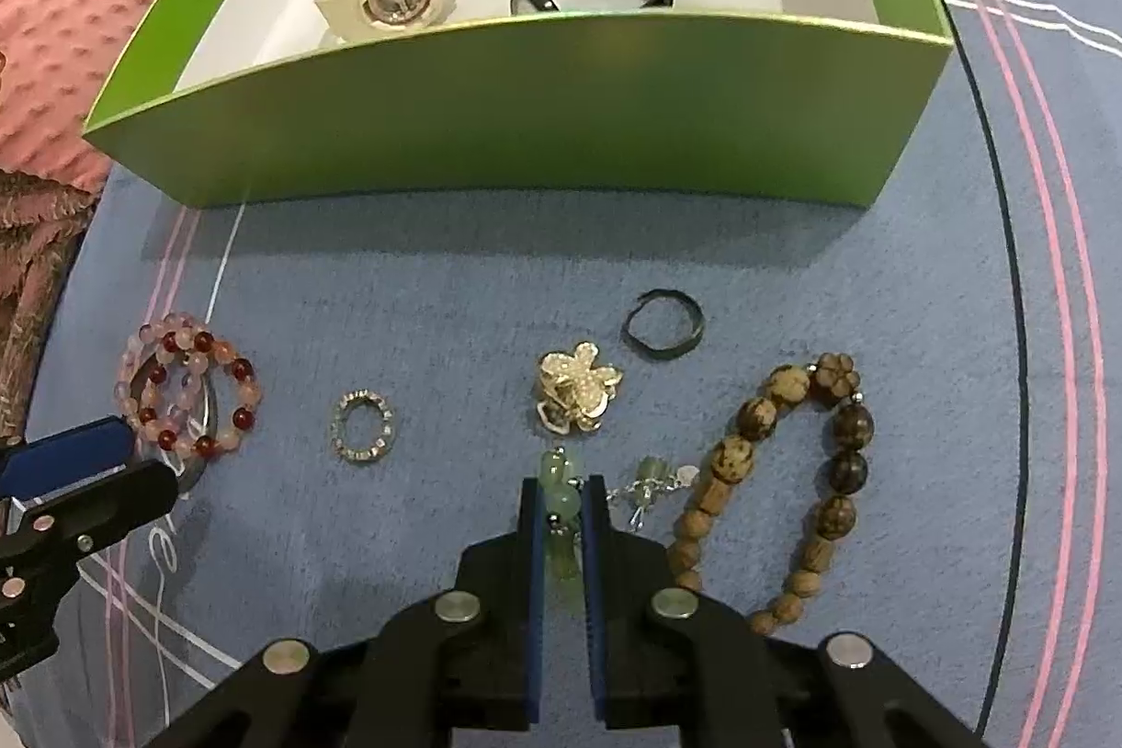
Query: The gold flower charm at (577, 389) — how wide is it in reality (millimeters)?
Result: 20
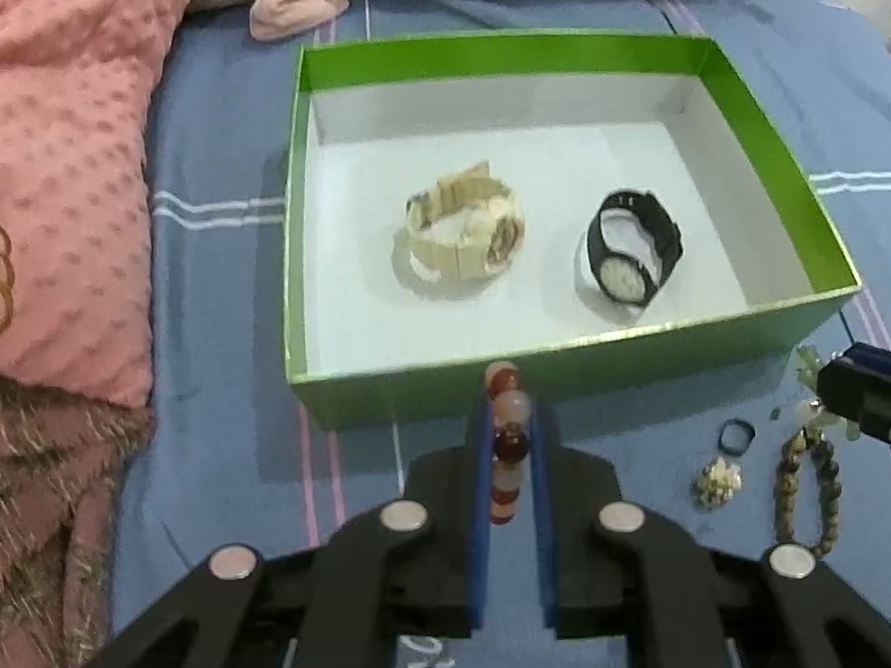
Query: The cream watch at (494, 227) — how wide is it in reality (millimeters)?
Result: 62
